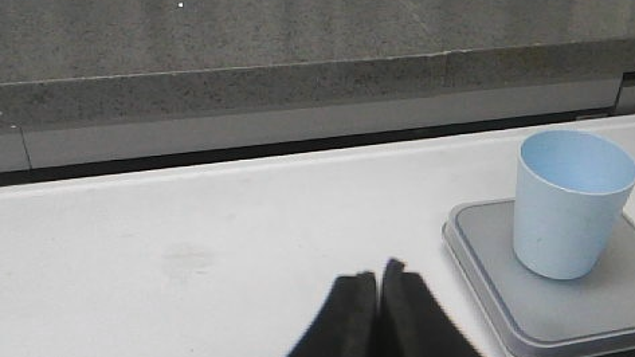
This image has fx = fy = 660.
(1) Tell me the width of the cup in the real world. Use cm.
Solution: Approx. 6.4 centimeters.
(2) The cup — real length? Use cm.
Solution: Approx. 9.9 centimeters.
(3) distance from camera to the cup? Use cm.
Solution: Approx. 45.7 centimeters.
